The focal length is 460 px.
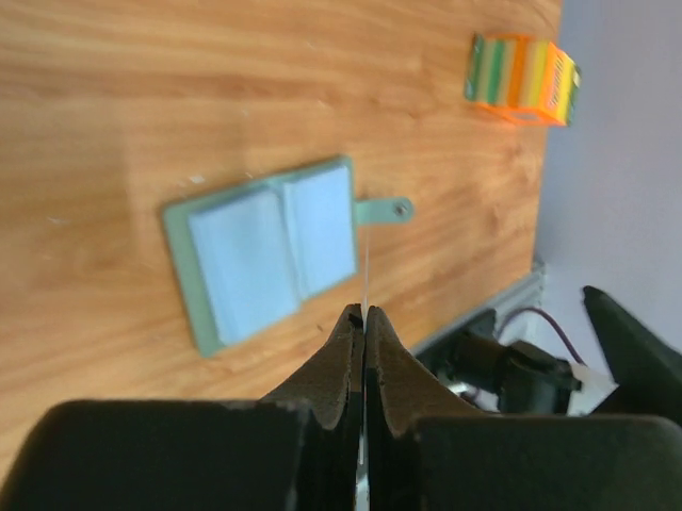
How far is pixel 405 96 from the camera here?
1.370 ft

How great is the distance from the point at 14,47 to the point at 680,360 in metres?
0.329

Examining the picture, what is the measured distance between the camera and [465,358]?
0.555m

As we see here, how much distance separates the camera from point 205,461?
0.101 ft

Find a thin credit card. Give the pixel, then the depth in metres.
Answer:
(364, 279), 0.426 metres

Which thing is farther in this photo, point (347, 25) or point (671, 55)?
point (671, 55)

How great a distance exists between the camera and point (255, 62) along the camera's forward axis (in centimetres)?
29.9

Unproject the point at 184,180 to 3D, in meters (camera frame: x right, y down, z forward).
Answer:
(-0.093, -0.045, 0.281)

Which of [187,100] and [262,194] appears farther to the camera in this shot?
[262,194]

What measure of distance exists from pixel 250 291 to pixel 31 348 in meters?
0.127

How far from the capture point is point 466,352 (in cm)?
55.7

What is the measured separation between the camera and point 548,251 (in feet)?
2.567

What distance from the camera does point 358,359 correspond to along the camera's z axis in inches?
3.91

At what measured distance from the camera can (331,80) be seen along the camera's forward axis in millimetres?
349

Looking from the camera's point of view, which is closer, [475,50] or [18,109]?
[18,109]

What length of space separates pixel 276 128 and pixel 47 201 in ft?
0.483

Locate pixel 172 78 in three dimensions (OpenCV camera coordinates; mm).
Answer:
(-94, -99, 263)

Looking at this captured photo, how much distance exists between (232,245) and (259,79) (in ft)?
0.361

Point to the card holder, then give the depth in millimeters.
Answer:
(265, 247), 322 millimeters
